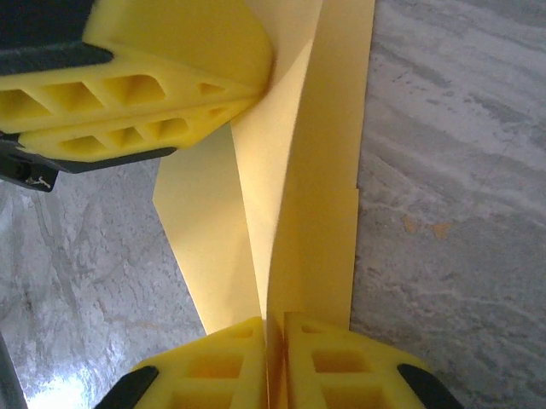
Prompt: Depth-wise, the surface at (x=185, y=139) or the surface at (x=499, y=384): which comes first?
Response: The surface at (x=499, y=384)

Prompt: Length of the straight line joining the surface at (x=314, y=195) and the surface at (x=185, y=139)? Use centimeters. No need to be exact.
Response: 4 centimeters

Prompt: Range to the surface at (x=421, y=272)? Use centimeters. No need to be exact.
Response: 8 centimeters

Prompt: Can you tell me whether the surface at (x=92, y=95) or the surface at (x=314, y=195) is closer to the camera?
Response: The surface at (x=92, y=95)

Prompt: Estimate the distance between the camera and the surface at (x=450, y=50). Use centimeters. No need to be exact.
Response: 9 centimeters

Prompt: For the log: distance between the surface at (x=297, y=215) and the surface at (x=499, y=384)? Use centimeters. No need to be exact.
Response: 6 centimeters

